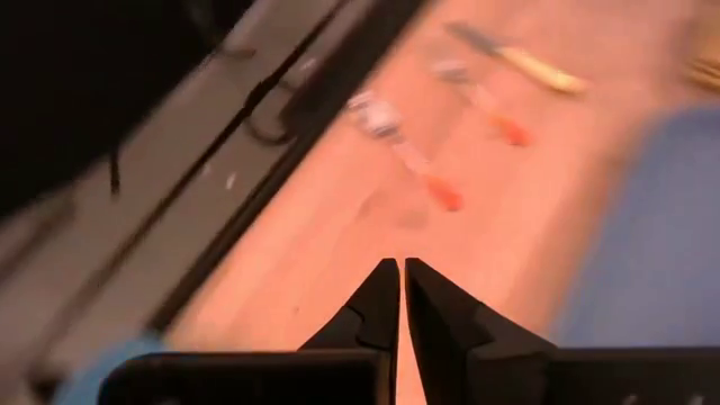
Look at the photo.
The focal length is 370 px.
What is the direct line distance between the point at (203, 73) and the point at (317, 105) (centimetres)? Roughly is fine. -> roughly 170 centimetres
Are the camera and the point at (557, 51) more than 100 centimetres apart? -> no
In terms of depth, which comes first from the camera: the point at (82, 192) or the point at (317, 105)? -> the point at (317, 105)
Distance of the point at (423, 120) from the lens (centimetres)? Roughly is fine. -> roughly 48 centimetres
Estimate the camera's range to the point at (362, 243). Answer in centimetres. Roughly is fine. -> roughly 43 centimetres
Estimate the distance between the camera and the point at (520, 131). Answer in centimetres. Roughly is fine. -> roughly 44 centimetres
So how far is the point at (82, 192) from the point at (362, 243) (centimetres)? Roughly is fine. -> roughly 198 centimetres
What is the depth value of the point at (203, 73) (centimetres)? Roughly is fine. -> roughly 200 centimetres
